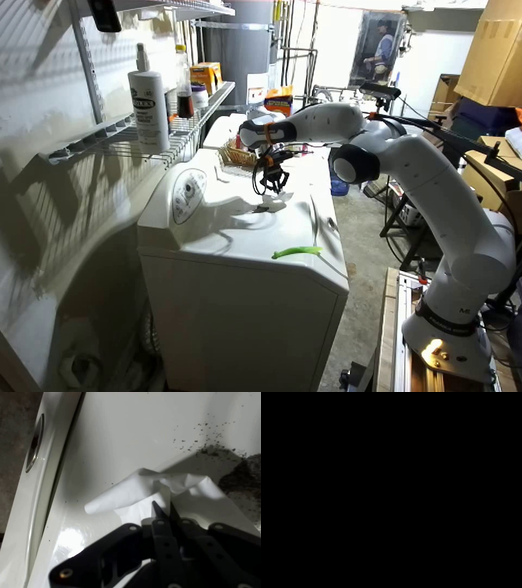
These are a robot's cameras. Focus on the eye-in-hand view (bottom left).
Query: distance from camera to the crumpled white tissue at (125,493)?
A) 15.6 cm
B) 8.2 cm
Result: A
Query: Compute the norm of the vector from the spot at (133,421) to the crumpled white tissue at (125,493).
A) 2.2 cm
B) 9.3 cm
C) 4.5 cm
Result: B
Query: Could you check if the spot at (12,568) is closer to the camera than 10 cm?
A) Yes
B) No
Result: B
